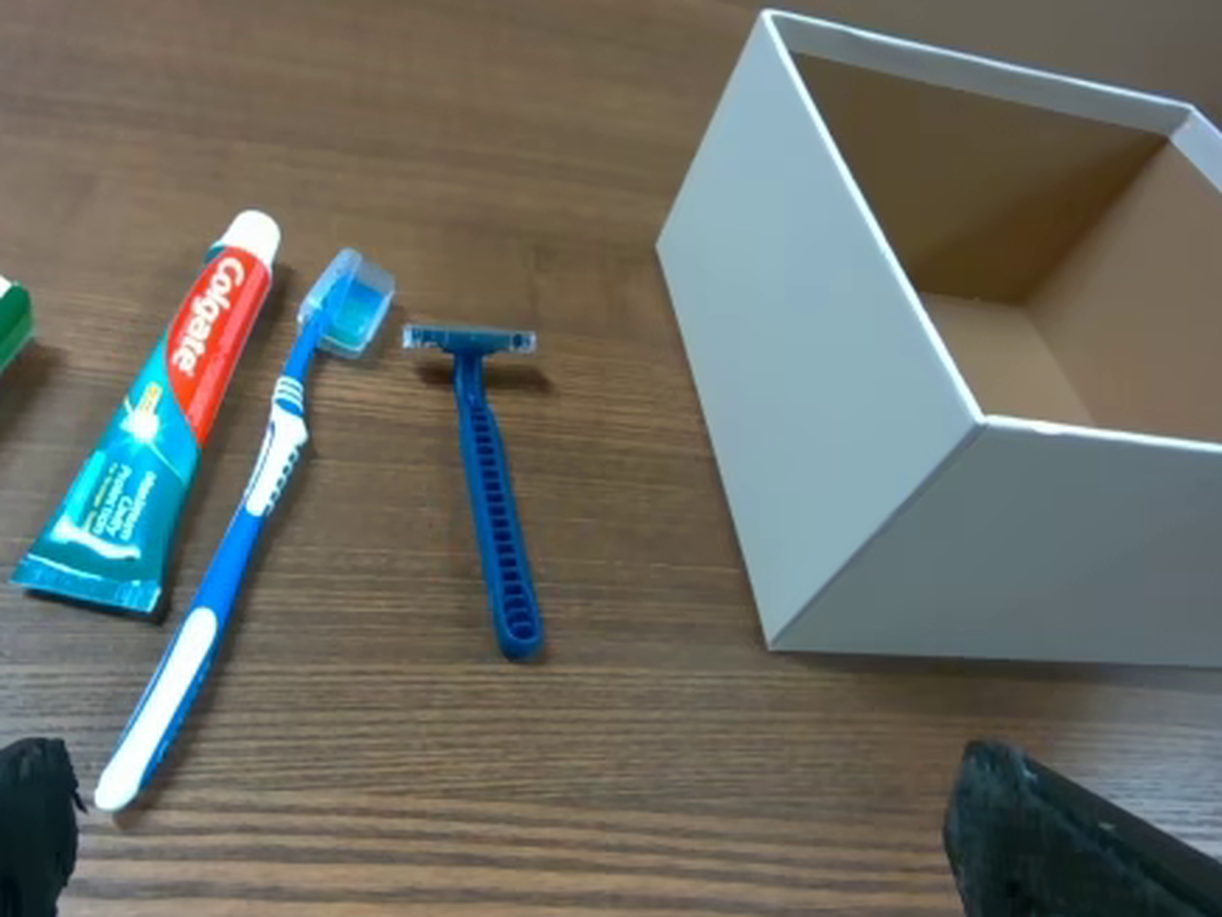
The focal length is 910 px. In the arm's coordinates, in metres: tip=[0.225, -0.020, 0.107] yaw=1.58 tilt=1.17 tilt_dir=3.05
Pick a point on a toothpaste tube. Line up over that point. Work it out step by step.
Toothpaste tube: pixel (96, 562)
Going straight down, the gripper lands: below the picture
Offset right in the picture ≈ -0.079 m
Offset up in the picture ≈ 0.087 m
Picture right, in the arm's axes = (cos(yaw), sin(yaw)) = (cos(1.58), sin(1.58)) = (-0.009, 1.000)
Picture up, in the arm's axes = (-sin(yaw), cos(yaw)) = (-1.000, -0.009)
Move = offset right × picture right + offset up × picture up = -0.079 × (-0.009, 1.000) + 0.087 × (-1.000, -0.009) = (-0.086, -0.080) m
New position = tip + move = (0.225, -0.020) + (-0.086, -0.080) = (0.139, -0.100) m
Distance to move = √((-0.086)² + (-0.080)²) = 0.117 m
Lined up before moving (within 0.02 m)? 0.117 ≥ 0.02, so no
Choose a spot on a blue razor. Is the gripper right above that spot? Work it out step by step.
Blue razor: pixel (469, 343)
Going straight down, the gripper lands: below the picture
Offset right in the picture ≈ 0.009 m
Offset up in the picture ≈ 0.183 m
Picture right, in the arm's axes = (cos(yaw), sin(yaw)) = (cos(1.58), sin(1.58)) = (-0.009, 1.000)
Picture up, in the arm's axes = (-sin(yaw), cos(yaw)) = (-1.000, -0.009)
Move = offset right × picture right + offset up × picture up = 0.009 × (-0.009, 1.000) + 0.183 × (-1.000, -0.009) = (-0.183, 0.007) m
New position = tip + move = (0.225, -0.020) + (-0.183, 0.007) = (0.042, -0.013) m
Distance to move = √((-0.183)² + 0.007²) = 0.183 m
Lined up (within 0.02 m)? 0.183 ≥ 0.02, so no
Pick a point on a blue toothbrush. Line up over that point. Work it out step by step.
Blue toothbrush: pixel (343, 307)
Going straight down, the gripper lands: below the picture
Offset right in the picture ≈ -0.033 m
Offset up in the picture ≈ 0.192 m
Picture right, in the arm's axes = (cos(yaw), sin(yaw)) = (cos(1.58), sin(1.58)) = (-0.009, 1.000)
Picture up, in the arm's axes = (-sin(yaw), cos(yaw)) = (-1.000, -0.009)
Move = offset right × picture right + offset up × picture up = -0.033 × (-0.009, 1.000) + 0.192 × (-1.000, -0.009) = (-0.192, -0.035) m
New position = tip + move = (0.225, -0.020) + (-0.192, -0.035) = (0.033, -0.055) m
Distance to move = √((-0.192)² + (-0.035)²) = 0.195 m
Lined up before moving (within 0.02 m)? 0.195 ≥ 0.02, so no
